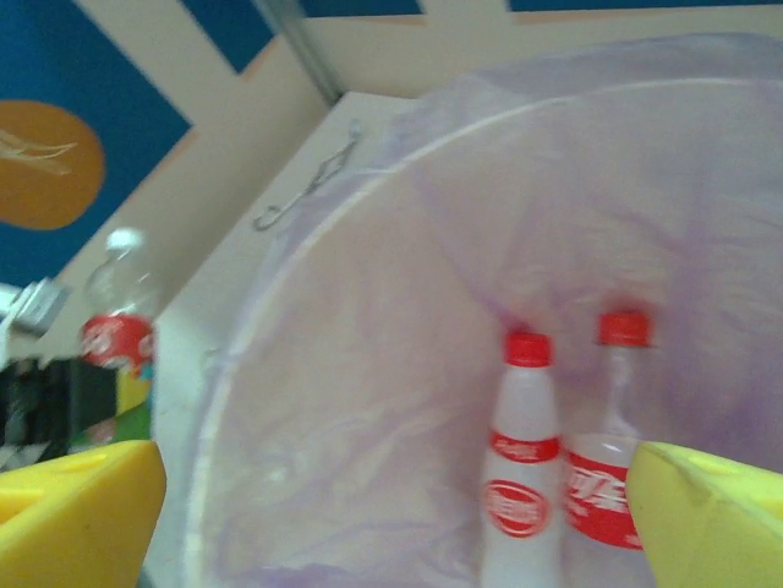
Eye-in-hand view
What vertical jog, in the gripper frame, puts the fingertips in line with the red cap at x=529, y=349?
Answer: 9.8 cm down.
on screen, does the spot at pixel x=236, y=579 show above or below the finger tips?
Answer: Below.
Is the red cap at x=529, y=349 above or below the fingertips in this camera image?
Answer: Above.
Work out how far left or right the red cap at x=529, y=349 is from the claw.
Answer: 8.6 cm right.
